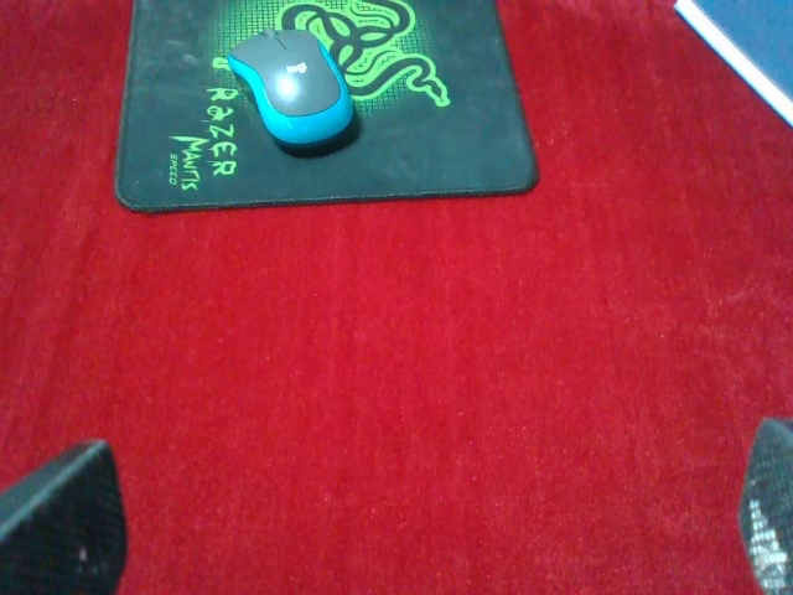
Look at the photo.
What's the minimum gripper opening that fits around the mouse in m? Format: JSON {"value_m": 0.053}
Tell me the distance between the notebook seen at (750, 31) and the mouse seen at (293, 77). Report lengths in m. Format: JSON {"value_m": 0.298}
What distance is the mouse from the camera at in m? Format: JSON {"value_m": 0.431}
